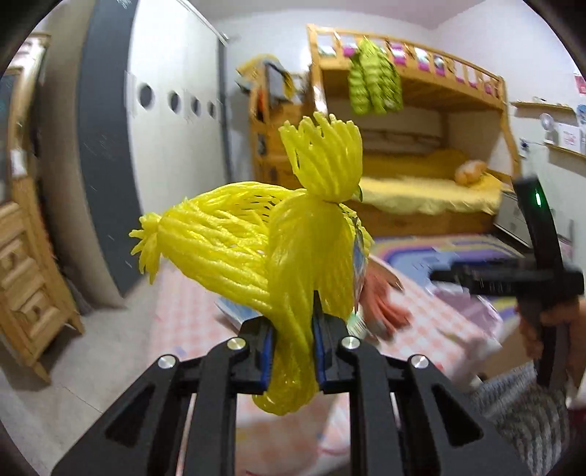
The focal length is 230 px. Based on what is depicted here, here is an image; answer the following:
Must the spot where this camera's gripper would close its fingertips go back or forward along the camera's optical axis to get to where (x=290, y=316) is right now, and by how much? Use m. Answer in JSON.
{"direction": "back", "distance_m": 0.041}

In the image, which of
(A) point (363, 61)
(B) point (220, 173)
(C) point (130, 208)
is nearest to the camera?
(C) point (130, 208)

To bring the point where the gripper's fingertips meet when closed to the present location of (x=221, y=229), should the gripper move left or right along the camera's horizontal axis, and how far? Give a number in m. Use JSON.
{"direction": "left", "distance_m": 0.034}

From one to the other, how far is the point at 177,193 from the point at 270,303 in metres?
1.669

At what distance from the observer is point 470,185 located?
1611 mm

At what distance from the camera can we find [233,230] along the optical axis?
11.1cm

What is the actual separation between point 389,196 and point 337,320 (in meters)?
1.440

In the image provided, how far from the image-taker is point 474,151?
1.815 meters

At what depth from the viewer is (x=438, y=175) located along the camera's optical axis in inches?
82.47

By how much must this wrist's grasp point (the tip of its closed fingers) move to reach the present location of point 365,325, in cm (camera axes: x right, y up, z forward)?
(9.2, -6.2, 12.9)

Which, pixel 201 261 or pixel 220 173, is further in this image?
pixel 220 173

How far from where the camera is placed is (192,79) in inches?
56.35

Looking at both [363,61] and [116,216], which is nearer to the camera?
[116,216]

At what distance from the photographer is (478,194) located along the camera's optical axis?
54.88 inches

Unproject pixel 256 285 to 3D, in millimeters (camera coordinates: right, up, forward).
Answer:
(-15, -16, 94)

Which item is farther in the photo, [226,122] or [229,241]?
[226,122]

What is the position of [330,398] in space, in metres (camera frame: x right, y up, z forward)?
(0.039, -0.151, 0.188)

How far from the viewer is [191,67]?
1.361 meters

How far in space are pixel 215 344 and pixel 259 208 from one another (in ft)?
0.701

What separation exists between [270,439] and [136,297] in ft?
3.963

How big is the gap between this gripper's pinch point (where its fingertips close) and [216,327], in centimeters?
20.7

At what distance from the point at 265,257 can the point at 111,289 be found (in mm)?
1207

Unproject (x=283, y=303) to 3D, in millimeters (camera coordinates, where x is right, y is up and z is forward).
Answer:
(-3, -23, 90)

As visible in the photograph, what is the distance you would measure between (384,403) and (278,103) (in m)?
2.453

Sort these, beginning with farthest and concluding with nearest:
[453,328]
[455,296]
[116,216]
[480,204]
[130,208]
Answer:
[480,204] > [130,208] > [116,216] > [455,296] > [453,328]

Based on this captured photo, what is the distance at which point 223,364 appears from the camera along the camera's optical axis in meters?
0.063

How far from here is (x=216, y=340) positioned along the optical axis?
268 mm
